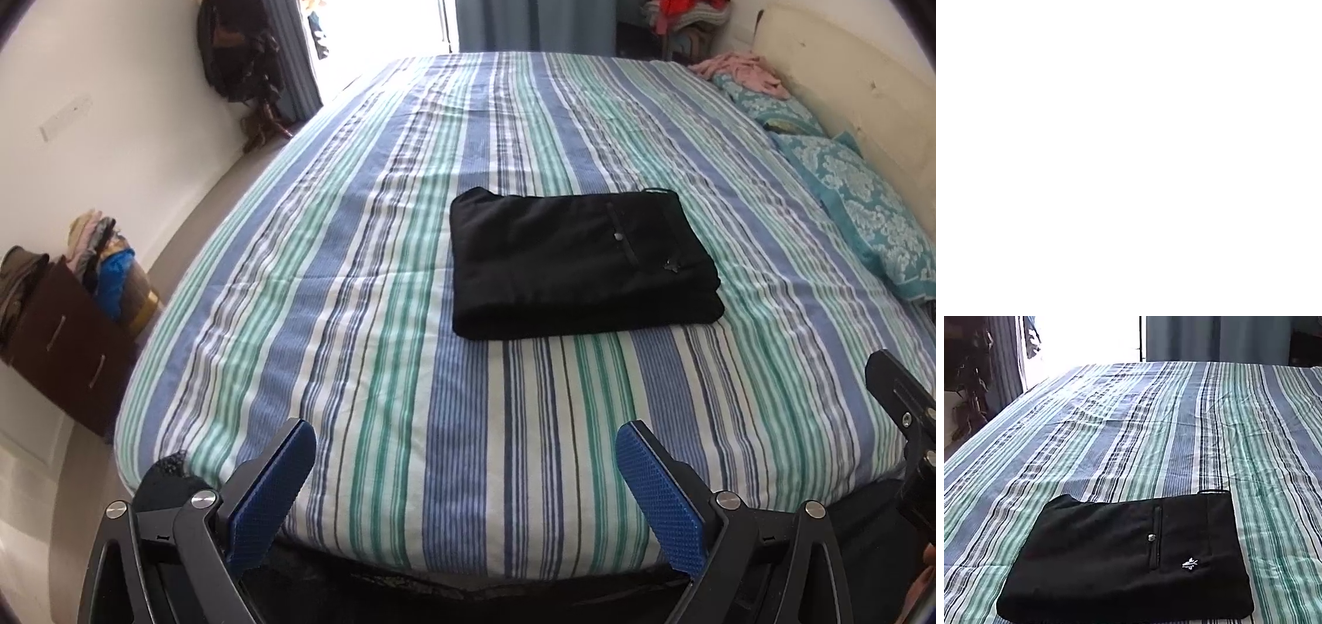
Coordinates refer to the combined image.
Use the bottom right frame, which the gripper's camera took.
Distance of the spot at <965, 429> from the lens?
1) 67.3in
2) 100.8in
2

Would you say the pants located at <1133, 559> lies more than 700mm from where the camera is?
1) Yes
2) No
2

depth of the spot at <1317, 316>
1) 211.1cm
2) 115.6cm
1

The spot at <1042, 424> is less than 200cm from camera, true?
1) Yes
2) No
1

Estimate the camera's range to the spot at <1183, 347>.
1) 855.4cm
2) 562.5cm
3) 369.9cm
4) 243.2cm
4

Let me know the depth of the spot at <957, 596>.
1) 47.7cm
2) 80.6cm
1

